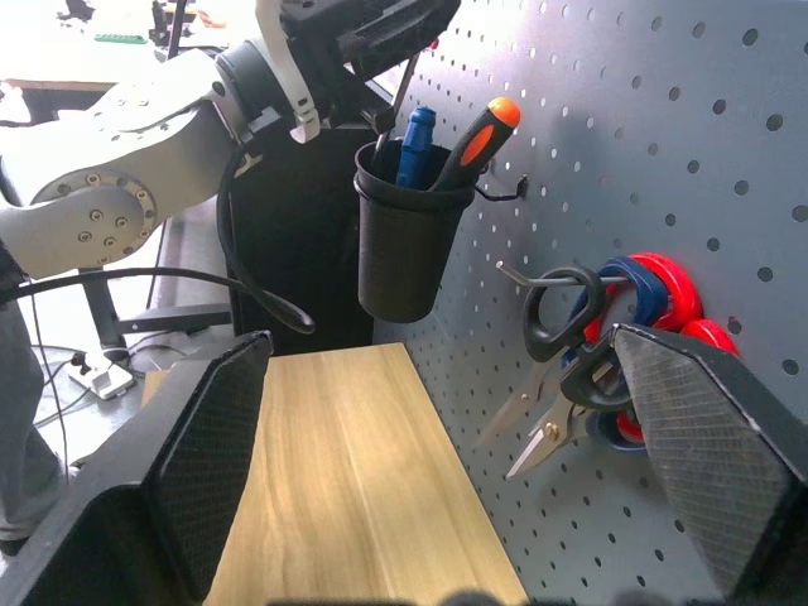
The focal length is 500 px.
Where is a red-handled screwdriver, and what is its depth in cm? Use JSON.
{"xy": [495, 125], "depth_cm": 31.3}
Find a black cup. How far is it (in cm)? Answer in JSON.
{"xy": [408, 226], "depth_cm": 32.7}
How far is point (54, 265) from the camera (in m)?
0.24
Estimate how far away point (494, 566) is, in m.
0.38
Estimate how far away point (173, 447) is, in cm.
6.6
